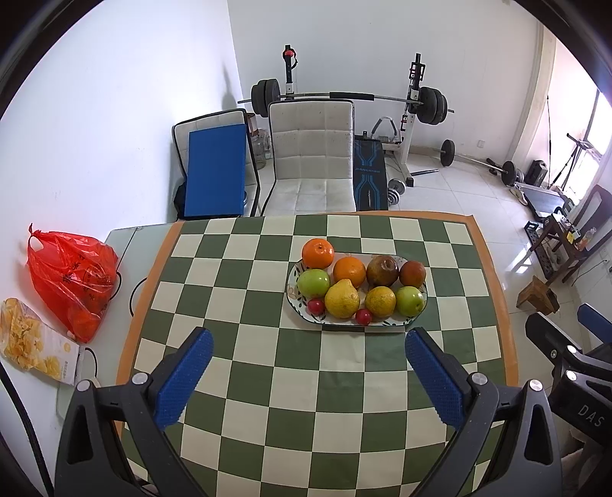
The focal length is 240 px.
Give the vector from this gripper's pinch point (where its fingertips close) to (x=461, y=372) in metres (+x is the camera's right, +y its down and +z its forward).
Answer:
(0.060, 0.009, -0.061)

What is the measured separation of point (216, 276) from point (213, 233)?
0.139 metres

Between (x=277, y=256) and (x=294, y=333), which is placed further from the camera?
(x=277, y=256)

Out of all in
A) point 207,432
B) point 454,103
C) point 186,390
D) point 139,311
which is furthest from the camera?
point 454,103

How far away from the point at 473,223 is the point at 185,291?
30.97 inches

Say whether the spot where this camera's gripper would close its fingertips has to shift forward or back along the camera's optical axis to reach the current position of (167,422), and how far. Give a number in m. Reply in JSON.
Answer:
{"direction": "back", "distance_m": 0.072}

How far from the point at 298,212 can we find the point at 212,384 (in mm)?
812

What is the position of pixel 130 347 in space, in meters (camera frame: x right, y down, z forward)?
(-0.411, 0.202, 0.399)

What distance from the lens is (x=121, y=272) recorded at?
1.723 ft

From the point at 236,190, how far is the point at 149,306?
68.4 centimetres

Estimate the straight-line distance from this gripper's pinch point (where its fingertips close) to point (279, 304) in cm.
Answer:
33.7

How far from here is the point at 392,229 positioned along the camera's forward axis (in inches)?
21.77

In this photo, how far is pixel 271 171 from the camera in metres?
1.987

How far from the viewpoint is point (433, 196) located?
1.724 meters

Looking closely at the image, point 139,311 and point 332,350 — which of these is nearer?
point 332,350

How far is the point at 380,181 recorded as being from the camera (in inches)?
61.90

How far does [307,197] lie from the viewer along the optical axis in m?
1.093

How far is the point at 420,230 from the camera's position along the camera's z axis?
1.802ft

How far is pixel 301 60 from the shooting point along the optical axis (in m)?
1.442

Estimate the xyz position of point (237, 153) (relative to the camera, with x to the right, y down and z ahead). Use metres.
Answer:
(-0.320, -0.484, 0.951)

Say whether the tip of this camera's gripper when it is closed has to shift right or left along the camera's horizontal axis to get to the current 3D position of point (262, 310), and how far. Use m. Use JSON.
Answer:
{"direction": "left", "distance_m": 0.090}

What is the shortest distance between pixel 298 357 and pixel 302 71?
2.116m

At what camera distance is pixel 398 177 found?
1.872 m

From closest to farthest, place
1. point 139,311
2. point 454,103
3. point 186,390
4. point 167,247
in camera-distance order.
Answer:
point 186,390 → point 139,311 → point 167,247 → point 454,103

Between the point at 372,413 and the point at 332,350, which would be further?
the point at 332,350

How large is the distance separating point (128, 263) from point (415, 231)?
80.1 centimetres

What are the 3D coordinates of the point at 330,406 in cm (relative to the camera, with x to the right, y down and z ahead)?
(3.8, 24.7, 34.0)
